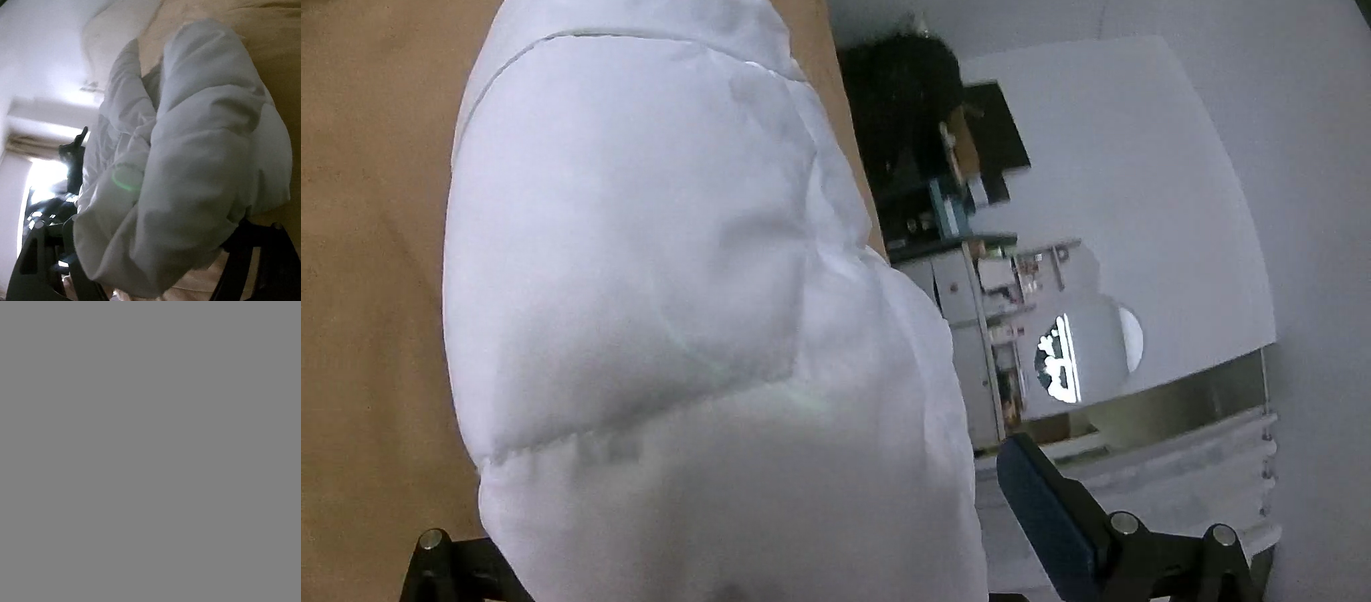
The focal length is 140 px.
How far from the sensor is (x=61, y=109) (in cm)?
162.9

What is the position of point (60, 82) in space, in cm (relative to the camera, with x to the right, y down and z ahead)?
(-110.0, -83.0, 135.2)

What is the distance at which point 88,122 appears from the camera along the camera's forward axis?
1.73 meters

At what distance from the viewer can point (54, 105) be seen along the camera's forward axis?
1579 mm

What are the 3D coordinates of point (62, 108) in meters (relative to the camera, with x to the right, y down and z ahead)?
(-1.198, -0.567, 1.636)

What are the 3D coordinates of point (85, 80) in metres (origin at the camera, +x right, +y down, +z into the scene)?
(-0.774, -0.826, 1.426)

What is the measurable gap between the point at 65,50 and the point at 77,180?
1.50 meters

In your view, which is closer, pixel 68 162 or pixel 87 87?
pixel 68 162

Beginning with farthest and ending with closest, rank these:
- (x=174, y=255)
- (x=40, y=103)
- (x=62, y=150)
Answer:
(x=40, y=103), (x=62, y=150), (x=174, y=255)

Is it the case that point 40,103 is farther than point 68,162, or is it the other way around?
point 40,103

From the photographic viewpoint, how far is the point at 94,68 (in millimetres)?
1328

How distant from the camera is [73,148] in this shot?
1.324 ft

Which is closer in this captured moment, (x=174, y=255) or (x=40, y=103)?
(x=174, y=255)

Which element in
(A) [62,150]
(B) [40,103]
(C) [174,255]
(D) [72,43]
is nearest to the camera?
(C) [174,255]

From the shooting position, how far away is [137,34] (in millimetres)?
1114

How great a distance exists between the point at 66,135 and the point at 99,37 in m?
1.26

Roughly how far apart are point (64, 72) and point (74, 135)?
82.0 centimetres

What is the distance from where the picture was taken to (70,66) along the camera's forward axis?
1227 millimetres

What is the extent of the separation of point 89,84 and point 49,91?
58.1 cm

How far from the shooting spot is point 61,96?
1514 mm

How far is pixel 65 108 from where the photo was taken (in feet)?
5.44

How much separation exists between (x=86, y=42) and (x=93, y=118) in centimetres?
101.5

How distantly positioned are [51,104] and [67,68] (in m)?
0.61
